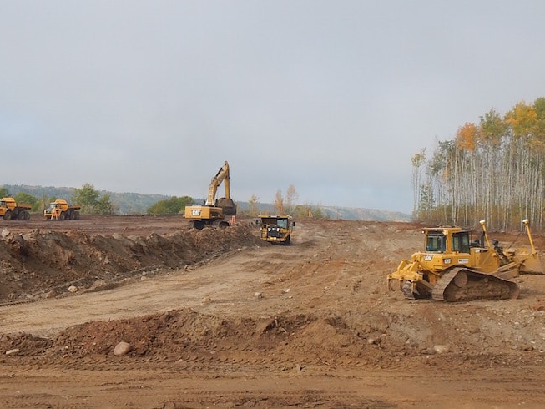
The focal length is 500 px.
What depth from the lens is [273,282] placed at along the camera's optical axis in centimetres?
1655

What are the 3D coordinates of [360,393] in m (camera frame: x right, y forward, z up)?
(1.02, 5.94, -2.21)

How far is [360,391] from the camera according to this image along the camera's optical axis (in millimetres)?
6003

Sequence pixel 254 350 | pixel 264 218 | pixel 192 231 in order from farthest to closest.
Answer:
pixel 264 218
pixel 192 231
pixel 254 350

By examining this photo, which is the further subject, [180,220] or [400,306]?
[180,220]

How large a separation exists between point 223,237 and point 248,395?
23827 mm

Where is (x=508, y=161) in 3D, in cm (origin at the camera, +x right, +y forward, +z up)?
(2027, 4433, 369)

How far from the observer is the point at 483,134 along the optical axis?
4841 centimetres

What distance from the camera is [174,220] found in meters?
52.0

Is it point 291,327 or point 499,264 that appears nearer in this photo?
point 291,327

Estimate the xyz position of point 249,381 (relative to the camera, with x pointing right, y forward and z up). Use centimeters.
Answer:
(-29, 625, -219)

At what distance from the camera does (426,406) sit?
18.5ft

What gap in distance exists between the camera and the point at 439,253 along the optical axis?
12.2m

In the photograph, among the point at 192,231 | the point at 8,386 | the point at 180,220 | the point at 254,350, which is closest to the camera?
the point at 8,386

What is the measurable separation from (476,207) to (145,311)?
136 feet

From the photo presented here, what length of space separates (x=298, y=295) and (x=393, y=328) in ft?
16.3

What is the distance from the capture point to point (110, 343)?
744 centimetres

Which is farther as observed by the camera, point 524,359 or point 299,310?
point 299,310

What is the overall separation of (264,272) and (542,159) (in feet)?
95.2

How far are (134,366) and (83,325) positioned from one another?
6.57 ft

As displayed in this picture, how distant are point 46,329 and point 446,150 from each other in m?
55.3

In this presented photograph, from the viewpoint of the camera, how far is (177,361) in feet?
23.1

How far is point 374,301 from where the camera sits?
40.2ft
